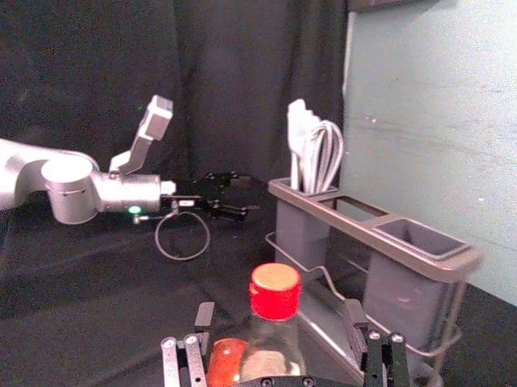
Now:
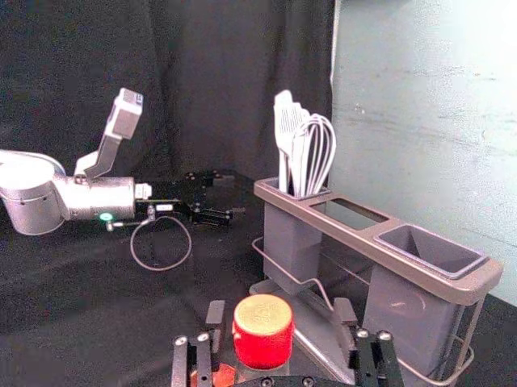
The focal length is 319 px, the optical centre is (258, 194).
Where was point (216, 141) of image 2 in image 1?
[232, 145]
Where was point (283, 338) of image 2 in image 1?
[291, 294]
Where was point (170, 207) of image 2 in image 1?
[192, 203]
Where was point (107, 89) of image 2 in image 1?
[134, 95]
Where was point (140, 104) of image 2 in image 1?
[170, 109]
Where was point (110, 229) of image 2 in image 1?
[136, 222]
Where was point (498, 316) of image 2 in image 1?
[494, 311]
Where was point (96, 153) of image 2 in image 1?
[129, 152]
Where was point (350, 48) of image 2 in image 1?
[364, 59]
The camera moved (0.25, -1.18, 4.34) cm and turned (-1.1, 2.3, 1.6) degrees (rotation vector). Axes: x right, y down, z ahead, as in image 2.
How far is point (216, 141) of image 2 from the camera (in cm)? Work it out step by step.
Same point in image 1: (232, 145)
Lens distortion: small
Corrected for the turn = (232, 145) rotated by (1.1, -2.3, -1.6) degrees = (218, 139)
Parallax in x = 218 − 216 = 2 px, too small to triangulate
Depth by eye ≈ 93.4 cm
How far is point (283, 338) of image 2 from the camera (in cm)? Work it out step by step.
Same point in image 1: (291, 294)
Lens distortion: small
Corrected for the turn = (291, 294) rotated by (1.1, -2.3, -1.6) degrees = (281, 286)
Parallax in y = 286 − 338 = -52 px
Pixels from centre = 286 − 194 = 92 px
Depth = (focal length × move down − pixels from centre × move ahead) ÷ parallax = (319 × (-1.18) − 92 × 4.34) ÷ (-52) = (-376.42 − 399.28) ÷ (-52) = -775.7 ÷ (-52) = 14.9 cm
